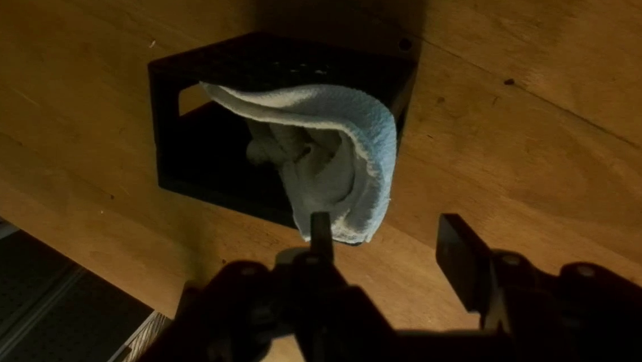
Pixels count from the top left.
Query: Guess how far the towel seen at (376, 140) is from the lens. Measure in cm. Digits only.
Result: 19.0
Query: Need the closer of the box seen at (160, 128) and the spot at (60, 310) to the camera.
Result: box seen at (160, 128)
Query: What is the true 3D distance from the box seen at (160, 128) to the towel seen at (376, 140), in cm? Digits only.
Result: 13.5
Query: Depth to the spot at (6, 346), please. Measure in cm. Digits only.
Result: 90.8
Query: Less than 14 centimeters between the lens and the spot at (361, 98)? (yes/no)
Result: no
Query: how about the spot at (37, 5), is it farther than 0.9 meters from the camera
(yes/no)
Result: no
